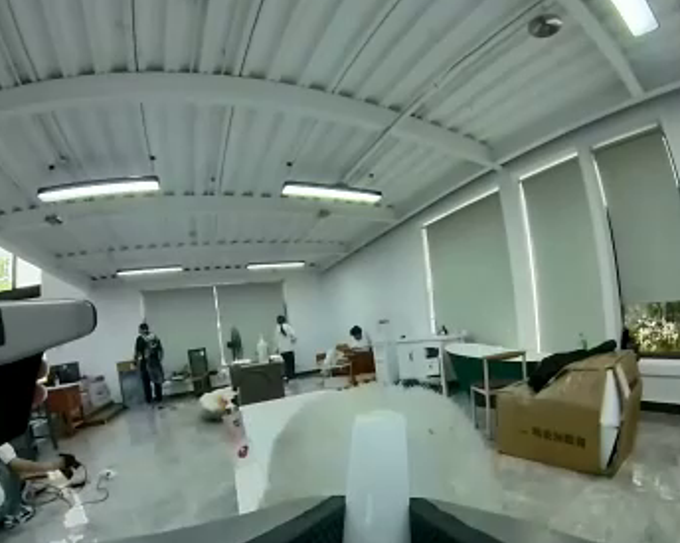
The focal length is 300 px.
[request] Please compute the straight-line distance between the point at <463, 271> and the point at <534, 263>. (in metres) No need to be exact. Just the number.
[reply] 1.1
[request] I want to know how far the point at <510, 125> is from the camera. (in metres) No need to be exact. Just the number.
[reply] 2.8
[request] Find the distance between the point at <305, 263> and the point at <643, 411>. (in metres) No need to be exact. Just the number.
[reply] 5.6
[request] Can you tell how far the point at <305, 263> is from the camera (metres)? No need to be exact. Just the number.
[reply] 5.9
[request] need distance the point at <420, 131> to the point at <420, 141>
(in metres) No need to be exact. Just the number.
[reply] 0.1
